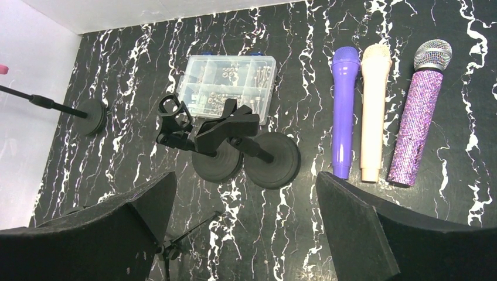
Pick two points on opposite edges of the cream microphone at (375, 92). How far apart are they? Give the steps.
Real span ≈ 23.2 cm
Opposite edges: (375, 182), (376, 44)
Span in pixels = √((376 - 375)² + (182 - 44)²) = 138 px
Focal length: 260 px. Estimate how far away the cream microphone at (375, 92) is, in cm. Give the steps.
Depth = focal length × real span / span in pixels = 260 × 23.2 / 138 = 43.7 cm
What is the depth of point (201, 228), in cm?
51.5
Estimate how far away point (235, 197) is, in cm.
50.3
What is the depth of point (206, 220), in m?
0.511
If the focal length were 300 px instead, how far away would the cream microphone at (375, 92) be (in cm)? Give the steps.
Depth = focal length × real span / span in pixels = 300 × 23.2 / 138 = 50.4 cm
